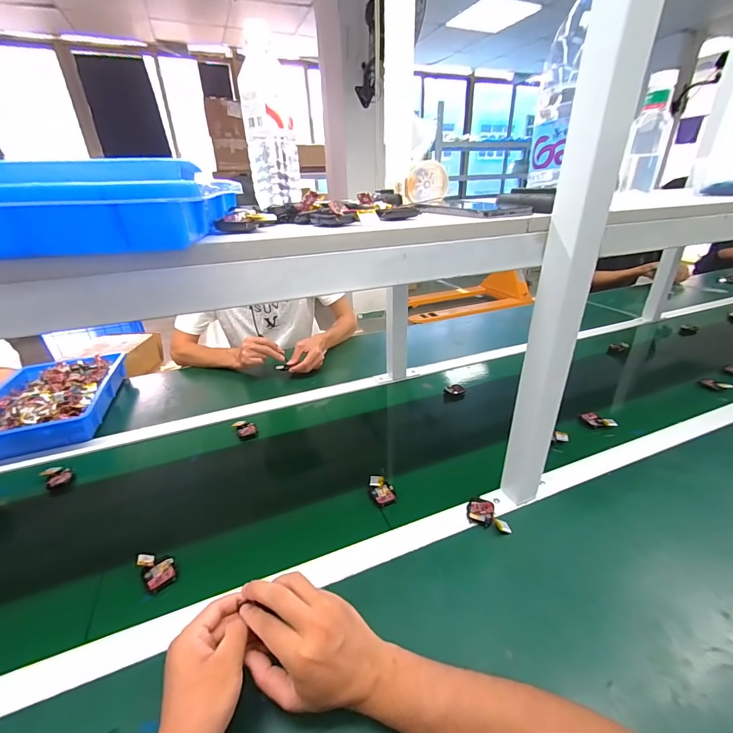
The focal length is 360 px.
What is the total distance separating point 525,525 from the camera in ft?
1.68

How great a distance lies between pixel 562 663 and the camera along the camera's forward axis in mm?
372

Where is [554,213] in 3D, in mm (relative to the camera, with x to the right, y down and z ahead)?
(208, -169, 395)

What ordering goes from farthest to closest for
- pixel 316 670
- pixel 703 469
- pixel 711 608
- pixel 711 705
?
1. pixel 703 469
2. pixel 711 608
3. pixel 711 705
4. pixel 316 670

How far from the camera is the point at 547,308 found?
42.7cm

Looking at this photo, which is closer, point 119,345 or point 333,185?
point 119,345

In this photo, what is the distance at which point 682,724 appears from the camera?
0.33m

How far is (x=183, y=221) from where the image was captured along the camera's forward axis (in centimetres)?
25.0

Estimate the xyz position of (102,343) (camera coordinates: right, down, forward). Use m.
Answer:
(-1.643, -0.143, 2.231)

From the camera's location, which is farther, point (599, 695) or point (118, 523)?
point (118, 523)

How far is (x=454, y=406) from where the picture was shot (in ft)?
2.73

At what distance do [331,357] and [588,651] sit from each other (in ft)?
2.81

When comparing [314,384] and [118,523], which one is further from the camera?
[118,523]

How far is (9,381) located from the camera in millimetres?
837

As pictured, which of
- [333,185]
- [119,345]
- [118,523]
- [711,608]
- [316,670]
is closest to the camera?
[316,670]

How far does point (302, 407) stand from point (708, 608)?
1013 millimetres

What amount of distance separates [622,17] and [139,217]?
41.8 centimetres

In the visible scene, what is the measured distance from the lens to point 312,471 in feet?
4.02

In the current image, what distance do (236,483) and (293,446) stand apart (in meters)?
0.23

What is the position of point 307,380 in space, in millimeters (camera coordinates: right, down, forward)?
(-157, 37, 947)

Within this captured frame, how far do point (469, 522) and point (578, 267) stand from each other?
36.8 centimetres

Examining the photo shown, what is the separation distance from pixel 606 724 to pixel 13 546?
164.8 cm

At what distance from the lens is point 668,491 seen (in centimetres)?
58.9
